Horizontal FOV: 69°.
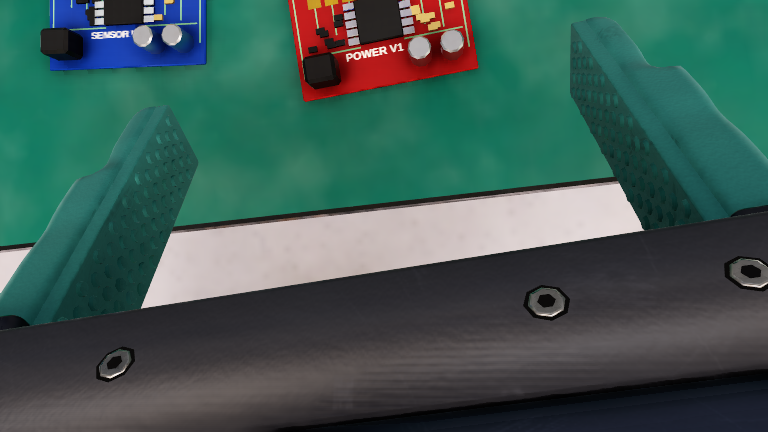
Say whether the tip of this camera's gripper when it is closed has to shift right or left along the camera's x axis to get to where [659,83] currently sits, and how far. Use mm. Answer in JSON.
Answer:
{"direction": "right", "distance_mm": 57}

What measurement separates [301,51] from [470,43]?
0.076 metres

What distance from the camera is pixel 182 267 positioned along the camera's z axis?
1162 millimetres

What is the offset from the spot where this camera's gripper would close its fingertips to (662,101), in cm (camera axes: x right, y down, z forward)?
(5.5, 1.0, -4.6)

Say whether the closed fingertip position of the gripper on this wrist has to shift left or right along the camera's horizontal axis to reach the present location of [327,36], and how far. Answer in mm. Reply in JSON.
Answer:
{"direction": "left", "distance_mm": 22}

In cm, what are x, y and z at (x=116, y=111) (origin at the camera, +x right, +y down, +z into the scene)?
(-12.9, -5.0, 26.9)

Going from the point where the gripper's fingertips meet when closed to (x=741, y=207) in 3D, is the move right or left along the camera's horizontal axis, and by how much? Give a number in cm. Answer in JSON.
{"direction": "right", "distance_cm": 5.5}

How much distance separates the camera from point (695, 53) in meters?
0.235

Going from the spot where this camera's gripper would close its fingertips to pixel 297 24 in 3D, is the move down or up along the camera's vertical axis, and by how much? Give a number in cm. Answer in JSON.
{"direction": "up", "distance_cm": 5.6}

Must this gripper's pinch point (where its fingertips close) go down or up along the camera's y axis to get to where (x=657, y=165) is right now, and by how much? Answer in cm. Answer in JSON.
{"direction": "down", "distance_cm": 2.3}

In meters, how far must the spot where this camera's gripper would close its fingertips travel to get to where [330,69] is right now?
0.098

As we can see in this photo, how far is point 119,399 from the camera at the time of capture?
0.062 meters

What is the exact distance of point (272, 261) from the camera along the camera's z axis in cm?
113.7

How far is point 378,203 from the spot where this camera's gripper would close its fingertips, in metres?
0.108

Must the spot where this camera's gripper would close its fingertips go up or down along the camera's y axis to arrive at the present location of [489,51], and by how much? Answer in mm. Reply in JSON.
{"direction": "up", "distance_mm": 41}

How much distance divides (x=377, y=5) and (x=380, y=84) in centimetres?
3.5

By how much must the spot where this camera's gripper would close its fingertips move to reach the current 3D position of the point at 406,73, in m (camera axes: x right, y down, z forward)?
(0.014, -0.032, 0.100)

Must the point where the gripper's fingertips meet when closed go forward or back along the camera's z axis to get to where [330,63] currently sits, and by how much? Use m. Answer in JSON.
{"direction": "forward", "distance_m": 0.091}

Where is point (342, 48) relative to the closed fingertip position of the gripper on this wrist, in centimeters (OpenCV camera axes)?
(-1.5, -4.4, 10.3)

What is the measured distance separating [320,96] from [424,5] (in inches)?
2.42
